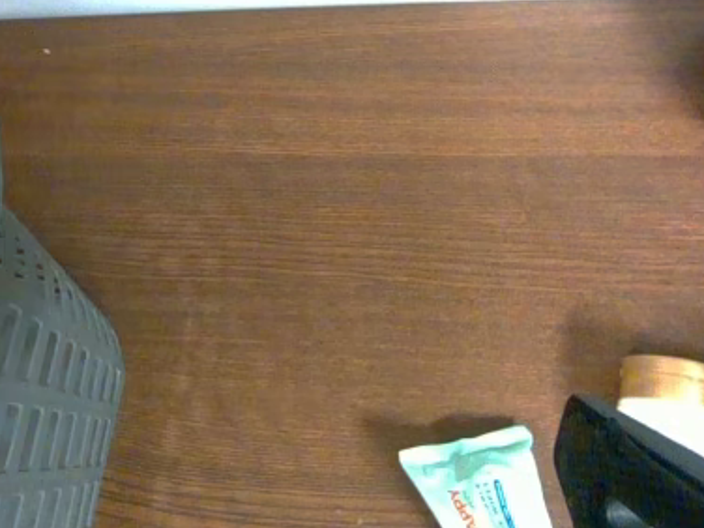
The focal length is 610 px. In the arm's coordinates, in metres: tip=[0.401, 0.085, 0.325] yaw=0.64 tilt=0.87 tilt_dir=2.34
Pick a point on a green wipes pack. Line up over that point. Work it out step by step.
Green wipes pack: pixel (474, 476)
Going straight down, the gripper lands at: (333, 471)
Error right in the image ~ 0.085 m
Error up in the image ~ -0.003 m
Image right, in the arm's axes = (cos(yaw), sin(yaw)) = (cos(0.64), sin(0.64)) = (0.802, 0.597)
Image up, in the arm's axes = (-sin(yaw), cos(yaw)) = (-0.597, 0.802)
Move = error right * image right + error up * image up = 0.085 * (0.802, 0.597) + (-0.003) * (-0.597, 0.802) = (0.070, 0.048) m
Goal = tip + move = (0.401, 0.085) + (0.070, 0.048) = (0.471, 0.133) m
Length of the move = sqrt(0.070**2 + 0.048**2) = 0.085 m
Lined up before moving (within 0.02 m)? 0.085 >= 0.02, so no
